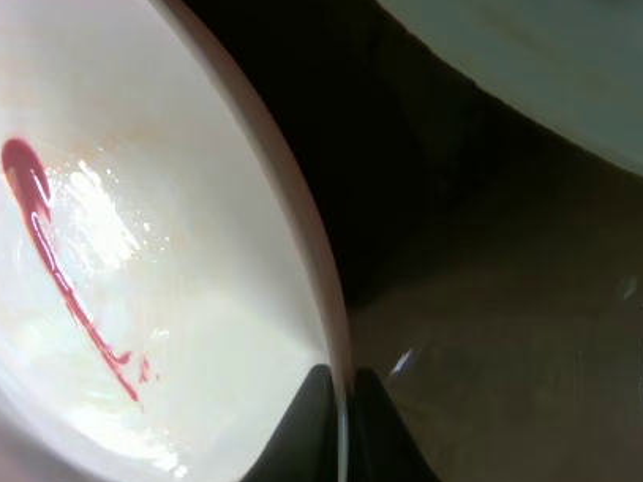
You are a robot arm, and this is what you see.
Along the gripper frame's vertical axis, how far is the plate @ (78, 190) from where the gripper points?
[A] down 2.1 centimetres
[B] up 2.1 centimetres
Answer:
[B]
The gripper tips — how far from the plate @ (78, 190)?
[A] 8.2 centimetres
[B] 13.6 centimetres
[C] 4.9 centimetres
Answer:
[A]
